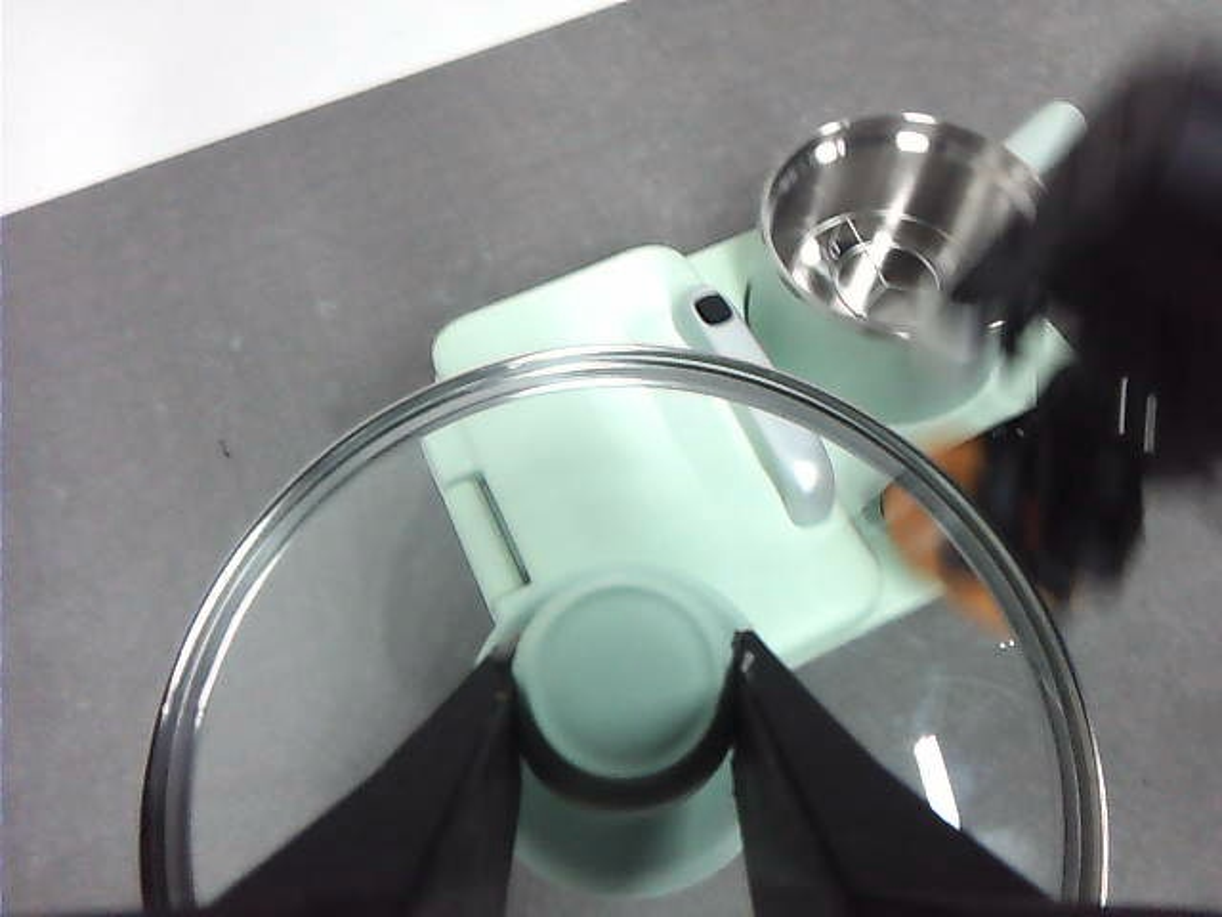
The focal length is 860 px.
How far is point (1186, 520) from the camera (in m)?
0.534
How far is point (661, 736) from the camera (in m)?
0.105
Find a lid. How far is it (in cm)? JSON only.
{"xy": [575, 511], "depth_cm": 44.4}
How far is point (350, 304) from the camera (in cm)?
61.8
